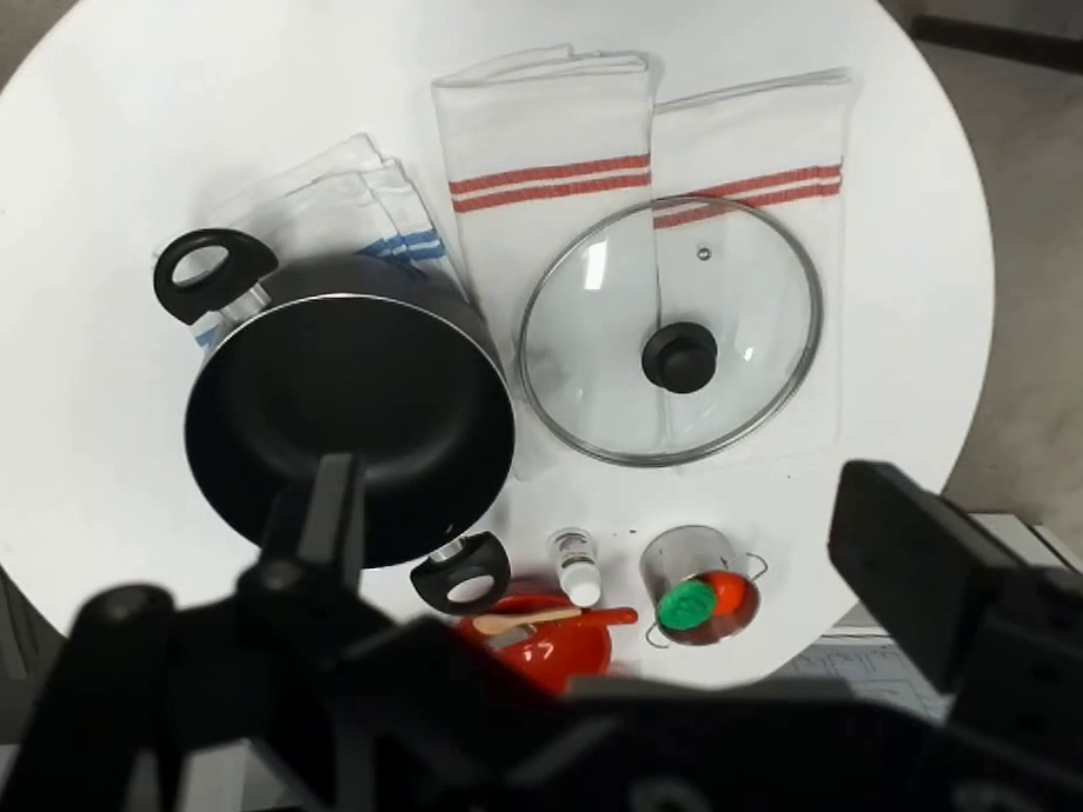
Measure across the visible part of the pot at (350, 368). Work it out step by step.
Physical size ≈ 24.6 cm
Opposite edges: (197, 379), (513, 439)
Apparent size = sqrt((513 - 197)^2 + (439 - 379)^2) = 322 px
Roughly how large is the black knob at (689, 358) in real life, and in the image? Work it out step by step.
Physical size ≈ 5.8 cm
Opposite edges: (642, 358), (716, 358)
Apparent size = 716 - 642 = 74 px
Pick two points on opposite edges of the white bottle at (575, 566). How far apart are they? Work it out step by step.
Physical size ≈ 7.6 cm
Opposite edges: (569, 527), (582, 606)
Apparent size = sqrt((582 - 569)^2 + (606 - 527)^2) = 80 px
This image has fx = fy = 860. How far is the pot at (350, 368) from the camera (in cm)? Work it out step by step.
Distance = focal length * physical size / apparent size = 860 * 24.6 / 322 = 65.7 cm
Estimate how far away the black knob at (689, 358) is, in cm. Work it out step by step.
Distance = focal length * physical size / apparent size = 860 * 5.8 / 74 = 67.4 cm
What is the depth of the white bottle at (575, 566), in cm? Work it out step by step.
Distance = focal length * physical size / apparent size = 860 * 7.6 / 80 = 81.7 cm
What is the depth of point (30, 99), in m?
0.613
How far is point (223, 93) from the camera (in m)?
0.615
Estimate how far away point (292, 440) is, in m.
0.760
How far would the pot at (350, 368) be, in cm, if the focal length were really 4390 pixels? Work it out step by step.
Distance = focal length * physical size / apparent size = 4390 * 24.6 / 322 = 335.4 cm
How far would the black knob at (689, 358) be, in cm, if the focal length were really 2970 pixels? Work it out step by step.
Distance = focal length * physical size / apparent size = 2970 * 5.8 / 74 = 232.8 cm
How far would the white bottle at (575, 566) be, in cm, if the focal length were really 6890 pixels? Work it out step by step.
Distance = focal length * physical size / apparent size = 6890 * 7.6 / 80 = 654.5 cm
